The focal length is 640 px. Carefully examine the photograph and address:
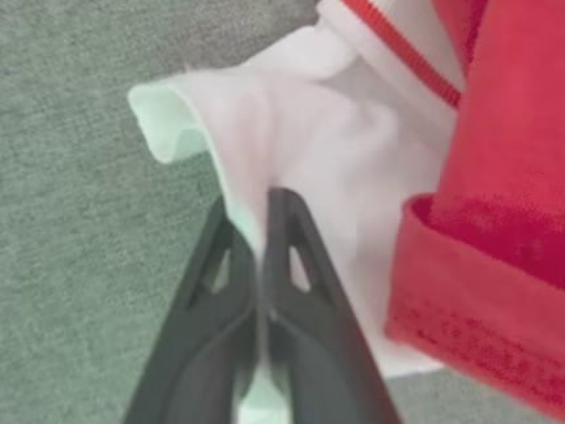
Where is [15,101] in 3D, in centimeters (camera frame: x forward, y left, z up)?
(14.7, 6.3, 2.6)

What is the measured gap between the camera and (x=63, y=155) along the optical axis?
150 millimetres

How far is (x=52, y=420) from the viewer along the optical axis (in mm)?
163

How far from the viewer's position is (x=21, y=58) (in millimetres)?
145

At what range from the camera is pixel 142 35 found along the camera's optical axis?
0.478 ft

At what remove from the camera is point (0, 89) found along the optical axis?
0.480 feet

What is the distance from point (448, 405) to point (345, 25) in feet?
0.324

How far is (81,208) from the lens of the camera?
0.153 meters

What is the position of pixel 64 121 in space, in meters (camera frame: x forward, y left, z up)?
(0.148, 0.051, 0.021)

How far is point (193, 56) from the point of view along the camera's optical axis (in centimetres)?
14.7

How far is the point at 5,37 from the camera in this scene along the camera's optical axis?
0.473ft

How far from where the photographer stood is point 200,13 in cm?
14.5

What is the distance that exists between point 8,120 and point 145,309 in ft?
0.182

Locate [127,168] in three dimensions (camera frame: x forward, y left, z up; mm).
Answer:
(151, 37, 10)
